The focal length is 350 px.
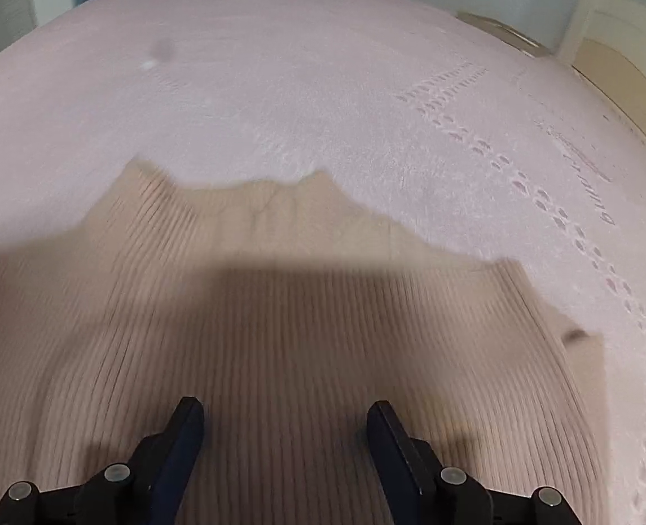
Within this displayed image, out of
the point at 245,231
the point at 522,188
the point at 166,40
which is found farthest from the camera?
the point at 166,40

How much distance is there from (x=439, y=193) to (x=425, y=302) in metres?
0.103

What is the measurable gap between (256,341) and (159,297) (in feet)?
0.160

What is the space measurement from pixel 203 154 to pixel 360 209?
11.2 centimetres

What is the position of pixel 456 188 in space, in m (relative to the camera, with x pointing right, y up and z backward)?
(0.099, 0.057, -0.243)

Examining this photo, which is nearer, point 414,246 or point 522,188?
point 414,246

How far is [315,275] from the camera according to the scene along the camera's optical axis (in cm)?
16.2

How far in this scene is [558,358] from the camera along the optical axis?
14.5cm

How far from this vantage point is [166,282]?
0.147 m

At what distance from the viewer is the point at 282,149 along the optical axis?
0.234m

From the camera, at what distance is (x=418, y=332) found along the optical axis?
149 mm

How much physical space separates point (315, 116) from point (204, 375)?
229 mm

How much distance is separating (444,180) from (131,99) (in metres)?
0.284

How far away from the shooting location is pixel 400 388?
129 mm

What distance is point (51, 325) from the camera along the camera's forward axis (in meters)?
0.121

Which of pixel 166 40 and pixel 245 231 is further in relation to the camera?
pixel 166 40

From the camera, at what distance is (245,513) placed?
89 mm

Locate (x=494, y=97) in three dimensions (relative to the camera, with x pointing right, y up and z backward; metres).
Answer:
(0.249, 0.245, -0.422)

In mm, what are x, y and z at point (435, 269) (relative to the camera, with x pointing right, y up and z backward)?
(60, -2, -179)

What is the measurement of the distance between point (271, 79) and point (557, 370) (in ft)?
1.094

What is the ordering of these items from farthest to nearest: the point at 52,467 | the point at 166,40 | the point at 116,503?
the point at 166,40
the point at 52,467
the point at 116,503

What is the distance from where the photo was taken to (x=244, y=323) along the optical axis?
0.457ft
